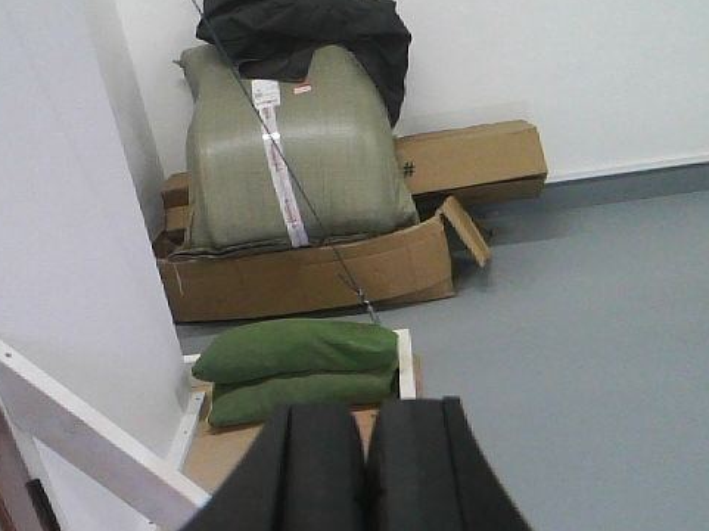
[request] In centimetres, what is the displacement from the camera's optical center to the green sack? Use the axes x right, y down, z forward.
[reply] (-15.5, 17.4, 162.3)
[request] Using the camera axes x right, y down, z forward, what are the x, y, z coordinates of the black hinge in centimetres?
[reply] (-46.6, 32.7, 105.3)
